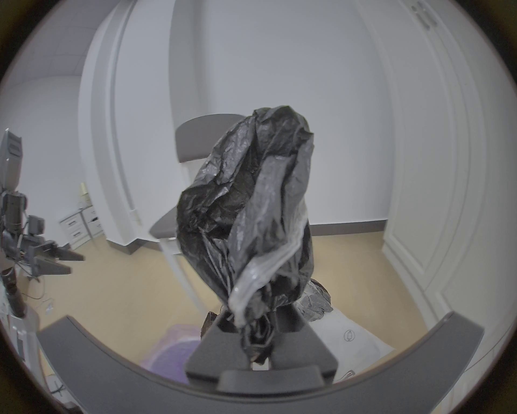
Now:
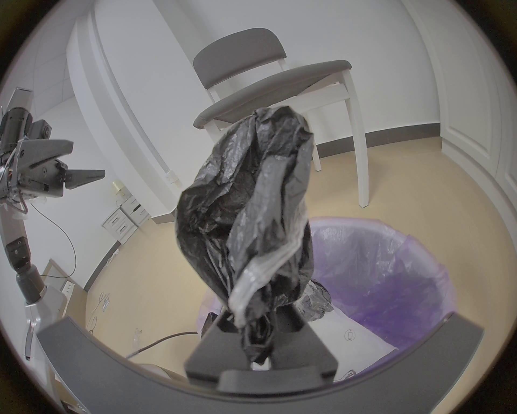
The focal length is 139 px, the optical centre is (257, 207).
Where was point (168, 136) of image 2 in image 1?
[141, 181]
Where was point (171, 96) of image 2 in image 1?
[151, 149]
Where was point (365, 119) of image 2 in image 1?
[316, 213]
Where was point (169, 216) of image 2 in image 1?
[123, 247]
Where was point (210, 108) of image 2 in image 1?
[160, 231]
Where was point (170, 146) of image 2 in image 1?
[140, 189]
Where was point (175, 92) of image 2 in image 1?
[156, 148]
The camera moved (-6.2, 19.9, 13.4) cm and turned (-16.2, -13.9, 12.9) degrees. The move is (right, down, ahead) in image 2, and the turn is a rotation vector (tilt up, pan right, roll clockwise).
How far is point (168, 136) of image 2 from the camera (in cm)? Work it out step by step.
In image 1: (141, 181)
Lens distortion: too large to triangulate
Depth ≈ 72.9 cm
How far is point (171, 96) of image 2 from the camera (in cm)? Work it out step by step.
In image 1: (151, 149)
Lens distortion: too large to triangulate
Depth ≈ 54.8 cm
